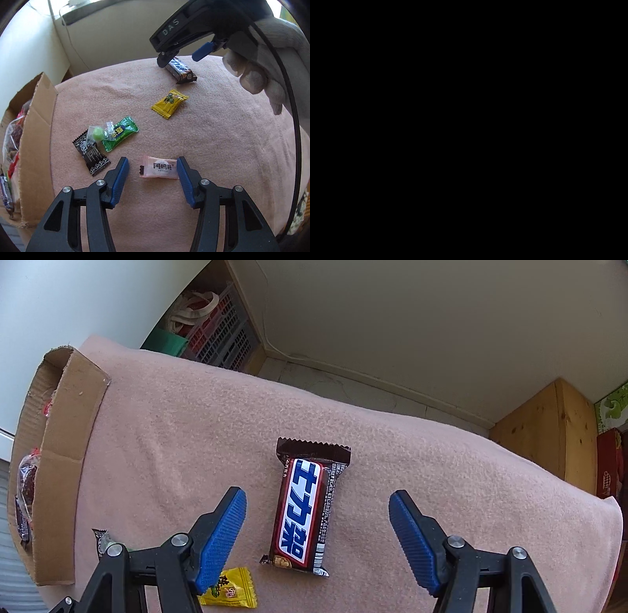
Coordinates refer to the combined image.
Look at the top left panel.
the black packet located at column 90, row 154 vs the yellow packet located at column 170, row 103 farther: the yellow packet
